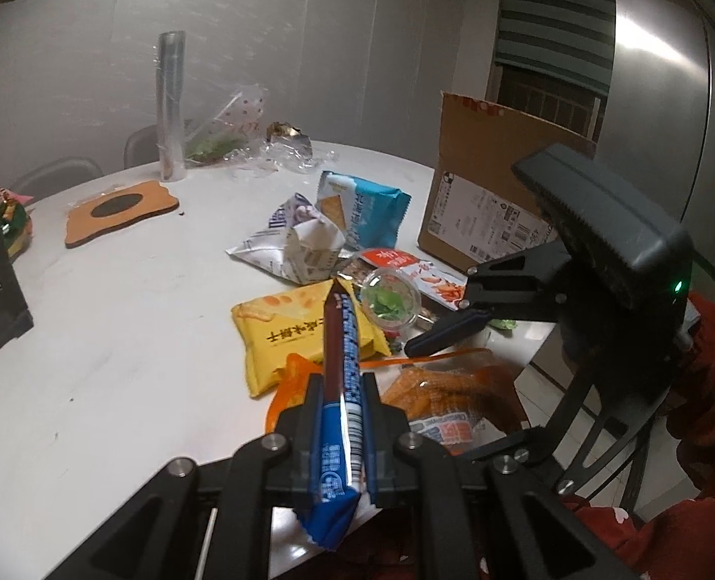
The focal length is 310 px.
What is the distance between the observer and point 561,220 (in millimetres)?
110

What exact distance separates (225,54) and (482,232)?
120.4cm

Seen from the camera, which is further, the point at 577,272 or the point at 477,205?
the point at 477,205

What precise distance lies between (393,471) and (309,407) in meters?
0.037

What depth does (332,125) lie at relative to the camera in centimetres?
138.7

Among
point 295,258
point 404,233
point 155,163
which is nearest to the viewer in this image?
point 295,258

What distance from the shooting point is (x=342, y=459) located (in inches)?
3.35

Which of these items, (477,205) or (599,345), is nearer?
(599,345)

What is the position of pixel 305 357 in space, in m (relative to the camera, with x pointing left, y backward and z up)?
(0.031, -0.181, -0.041)

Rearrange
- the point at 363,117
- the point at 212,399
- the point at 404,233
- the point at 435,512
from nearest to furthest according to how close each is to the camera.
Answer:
the point at 435,512, the point at 212,399, the point at 404,233, the point at 363,117

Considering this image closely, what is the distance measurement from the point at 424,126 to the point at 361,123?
0.562 meters

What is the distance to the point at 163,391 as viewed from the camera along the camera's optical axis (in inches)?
6.41

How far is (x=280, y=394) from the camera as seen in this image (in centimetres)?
15.8

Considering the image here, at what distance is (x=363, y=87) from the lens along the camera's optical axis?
1.353m

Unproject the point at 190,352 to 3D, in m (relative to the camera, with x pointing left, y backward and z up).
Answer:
(0.118, -0.192, -0.044)

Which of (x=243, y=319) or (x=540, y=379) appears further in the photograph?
(x=540, y=379)

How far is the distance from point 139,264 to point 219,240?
0.317 ft

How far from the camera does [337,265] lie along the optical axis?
10.90 inches

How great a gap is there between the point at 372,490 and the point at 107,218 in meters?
0.477

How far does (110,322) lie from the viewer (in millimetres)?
197

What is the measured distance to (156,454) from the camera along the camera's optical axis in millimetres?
128

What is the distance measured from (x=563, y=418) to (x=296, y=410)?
11.9 centimetres

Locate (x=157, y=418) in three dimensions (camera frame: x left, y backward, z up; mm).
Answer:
(122, -147, -78)
